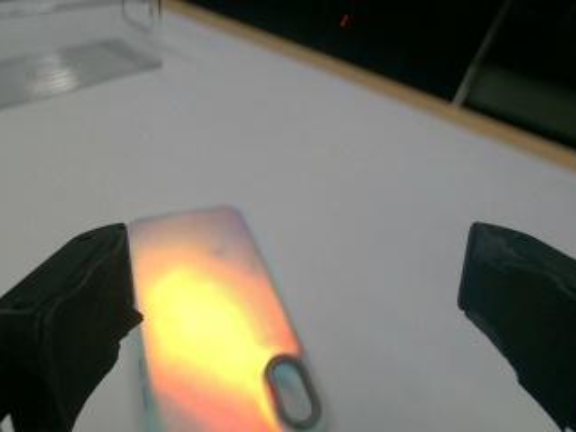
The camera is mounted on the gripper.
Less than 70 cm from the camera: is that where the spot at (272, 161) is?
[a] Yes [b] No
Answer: a
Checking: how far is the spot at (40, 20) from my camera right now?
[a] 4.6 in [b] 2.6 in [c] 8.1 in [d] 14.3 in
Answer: d
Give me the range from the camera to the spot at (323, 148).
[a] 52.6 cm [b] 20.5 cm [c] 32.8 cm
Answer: c
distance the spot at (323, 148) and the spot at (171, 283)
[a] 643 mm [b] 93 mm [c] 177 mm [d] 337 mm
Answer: c
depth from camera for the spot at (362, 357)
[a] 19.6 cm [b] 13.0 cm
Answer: a
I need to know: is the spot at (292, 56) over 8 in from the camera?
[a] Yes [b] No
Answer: a
